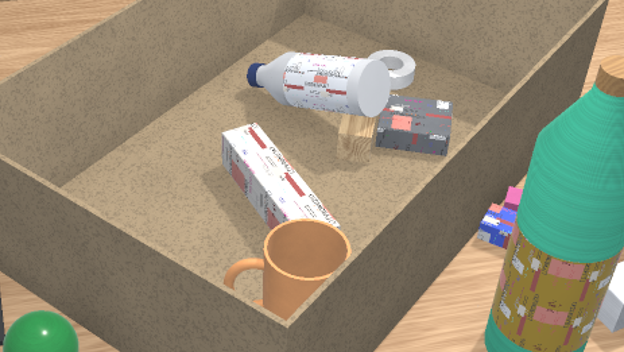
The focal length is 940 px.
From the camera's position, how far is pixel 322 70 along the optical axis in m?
1.071

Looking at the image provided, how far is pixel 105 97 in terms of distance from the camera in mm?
1030

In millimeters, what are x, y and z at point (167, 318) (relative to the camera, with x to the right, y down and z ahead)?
(-120, 119, 775)

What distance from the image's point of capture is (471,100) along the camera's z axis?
118.7cm

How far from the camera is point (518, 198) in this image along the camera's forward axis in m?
1.015

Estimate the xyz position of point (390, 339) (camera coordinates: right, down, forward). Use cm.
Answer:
(7.3, 15.4, 89.4)

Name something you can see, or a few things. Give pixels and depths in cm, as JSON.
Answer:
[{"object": "ball", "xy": [41, 348], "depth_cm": 78.7}, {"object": "box", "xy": [268, 178], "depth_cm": 98.5}]

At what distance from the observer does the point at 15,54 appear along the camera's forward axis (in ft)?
4.019

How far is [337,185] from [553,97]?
25.0 centimetres

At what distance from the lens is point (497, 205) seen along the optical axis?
1010 mm

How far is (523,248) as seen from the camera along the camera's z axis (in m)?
0.790

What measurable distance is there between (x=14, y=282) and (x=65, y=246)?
0.139 metres

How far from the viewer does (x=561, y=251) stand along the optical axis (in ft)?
2.501
